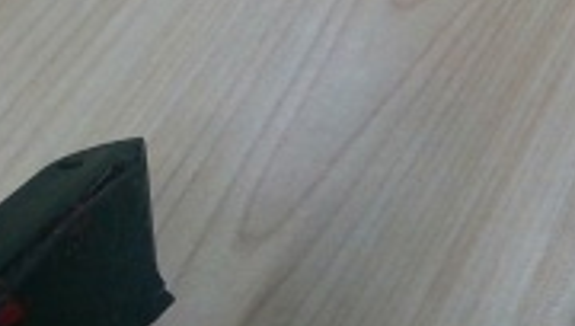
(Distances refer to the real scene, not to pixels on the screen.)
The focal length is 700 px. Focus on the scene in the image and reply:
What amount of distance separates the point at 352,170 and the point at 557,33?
5.2 cm

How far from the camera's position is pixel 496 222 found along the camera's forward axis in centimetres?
12.0

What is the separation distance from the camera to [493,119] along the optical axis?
0.129m

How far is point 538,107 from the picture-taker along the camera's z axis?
0.424ft

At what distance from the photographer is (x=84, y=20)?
0.155 meters

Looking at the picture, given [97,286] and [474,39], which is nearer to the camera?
[97,286]

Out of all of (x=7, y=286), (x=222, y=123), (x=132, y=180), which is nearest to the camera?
(x=7, y=286)

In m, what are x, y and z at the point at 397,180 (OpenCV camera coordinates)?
(0.021, 0.003, 0.126)

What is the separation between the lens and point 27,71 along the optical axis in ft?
0.494

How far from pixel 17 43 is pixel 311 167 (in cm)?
7.1

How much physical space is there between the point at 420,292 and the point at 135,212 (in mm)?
50

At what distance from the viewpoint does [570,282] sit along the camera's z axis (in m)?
0.113

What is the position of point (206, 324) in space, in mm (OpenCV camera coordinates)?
(-13, 27, 120)

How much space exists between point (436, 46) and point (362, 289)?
0.053 meters

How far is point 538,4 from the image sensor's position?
0.460ft

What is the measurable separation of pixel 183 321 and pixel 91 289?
0.039 m

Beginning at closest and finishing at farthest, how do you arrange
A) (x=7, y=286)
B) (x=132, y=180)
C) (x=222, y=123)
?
(x=7, y=286), (x=132, y=180), (x=222, y=123)

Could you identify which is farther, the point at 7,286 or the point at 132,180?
the point at 132,180

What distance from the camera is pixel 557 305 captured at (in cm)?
11.2

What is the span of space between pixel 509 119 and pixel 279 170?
0.045 meters

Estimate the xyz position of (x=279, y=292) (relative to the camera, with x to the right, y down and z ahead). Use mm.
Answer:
(-1, 22, 120)

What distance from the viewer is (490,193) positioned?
4.83 inches

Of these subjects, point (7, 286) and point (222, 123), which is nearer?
point (7, 286)
